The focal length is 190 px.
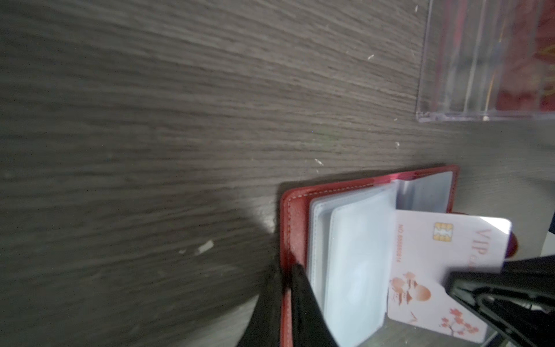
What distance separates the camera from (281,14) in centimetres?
7.5

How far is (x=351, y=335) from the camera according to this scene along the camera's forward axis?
0.117 m

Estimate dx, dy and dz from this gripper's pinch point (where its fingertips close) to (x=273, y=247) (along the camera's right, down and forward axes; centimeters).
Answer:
(-0.3, -1.4, 0.0)

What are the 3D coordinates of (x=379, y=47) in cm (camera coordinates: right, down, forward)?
(5.0, -5.8, 10.0)

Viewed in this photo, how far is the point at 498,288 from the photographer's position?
10.7 centimetres

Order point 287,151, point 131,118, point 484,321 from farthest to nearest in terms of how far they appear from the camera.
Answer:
1. point 484,321
2. point 287,151
3. point 131,118

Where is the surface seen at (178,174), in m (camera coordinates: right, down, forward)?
(-0.037, 0.002, 0.069)

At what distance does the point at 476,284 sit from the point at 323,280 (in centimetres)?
8.8

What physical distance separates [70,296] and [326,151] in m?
0.107

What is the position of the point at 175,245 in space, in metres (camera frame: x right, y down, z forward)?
(-0.040, 0.028, 0.073)

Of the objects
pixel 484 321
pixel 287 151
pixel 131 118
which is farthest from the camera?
pixel 484 321

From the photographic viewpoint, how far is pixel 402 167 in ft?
0.426

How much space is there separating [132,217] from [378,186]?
0.118m

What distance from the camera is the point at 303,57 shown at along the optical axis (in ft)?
0.269

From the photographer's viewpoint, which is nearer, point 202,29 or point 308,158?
point 202,29

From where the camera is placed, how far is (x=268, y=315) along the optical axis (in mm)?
64

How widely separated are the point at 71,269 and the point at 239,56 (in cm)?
8.5

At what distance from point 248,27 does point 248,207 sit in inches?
2.57

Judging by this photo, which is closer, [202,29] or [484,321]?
[202,29]

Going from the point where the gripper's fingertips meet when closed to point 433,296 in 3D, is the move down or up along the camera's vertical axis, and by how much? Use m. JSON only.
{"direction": "down", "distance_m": 0.027}

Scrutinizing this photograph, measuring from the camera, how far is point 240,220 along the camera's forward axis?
0.274 feet

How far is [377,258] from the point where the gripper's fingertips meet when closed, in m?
0.064

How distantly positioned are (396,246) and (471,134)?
0.405 ft

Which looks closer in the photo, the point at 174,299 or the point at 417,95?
the point at 174,299

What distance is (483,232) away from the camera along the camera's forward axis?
106 mm

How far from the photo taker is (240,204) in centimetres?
8.2

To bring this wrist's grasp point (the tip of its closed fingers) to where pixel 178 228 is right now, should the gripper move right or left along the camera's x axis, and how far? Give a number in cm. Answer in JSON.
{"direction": "left", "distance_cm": 3.8}
